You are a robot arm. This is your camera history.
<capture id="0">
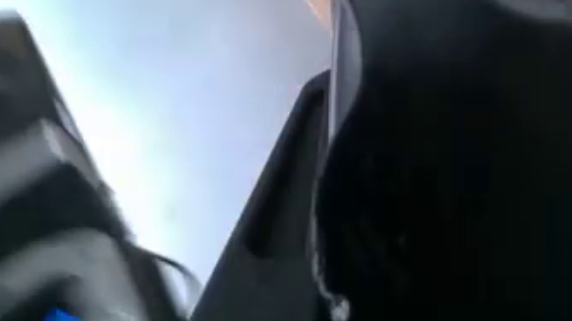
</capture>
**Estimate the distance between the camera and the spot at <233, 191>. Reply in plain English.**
The spot at <233, 191> sits about 1.48m away.

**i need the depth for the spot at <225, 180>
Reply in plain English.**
Close to 1.50m.

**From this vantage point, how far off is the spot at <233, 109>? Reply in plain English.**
Looks like 1.58m.

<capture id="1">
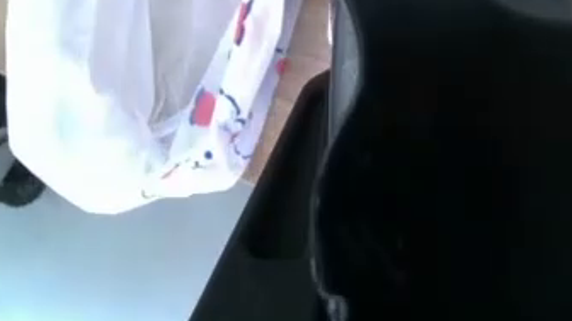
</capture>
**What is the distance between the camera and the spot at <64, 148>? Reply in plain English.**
Its depth is about 0.43m.

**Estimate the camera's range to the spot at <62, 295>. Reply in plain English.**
1.86m.

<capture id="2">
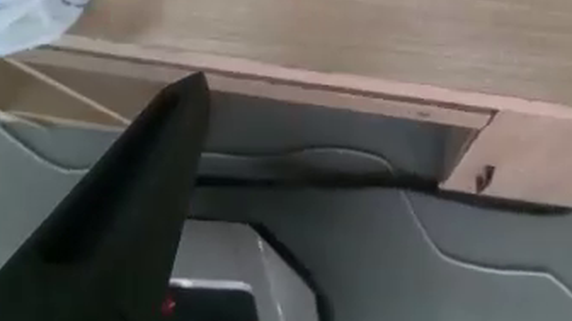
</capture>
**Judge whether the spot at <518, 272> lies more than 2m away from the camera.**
no

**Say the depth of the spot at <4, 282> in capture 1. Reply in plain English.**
Roughly 2.08m from the viewpoint.

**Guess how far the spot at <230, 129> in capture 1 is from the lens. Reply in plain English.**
0.38m or so.

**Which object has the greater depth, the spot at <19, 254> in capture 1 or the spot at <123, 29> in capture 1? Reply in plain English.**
Probably the spot at <19, 254> in capture 1.

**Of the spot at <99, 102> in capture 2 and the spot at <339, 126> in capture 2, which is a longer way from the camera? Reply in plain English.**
That's the spot at <339, 126> in capture 2.

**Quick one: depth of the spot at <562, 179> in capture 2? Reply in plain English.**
The spot at <562, 179> in capture 2 sits about 0.67m away.

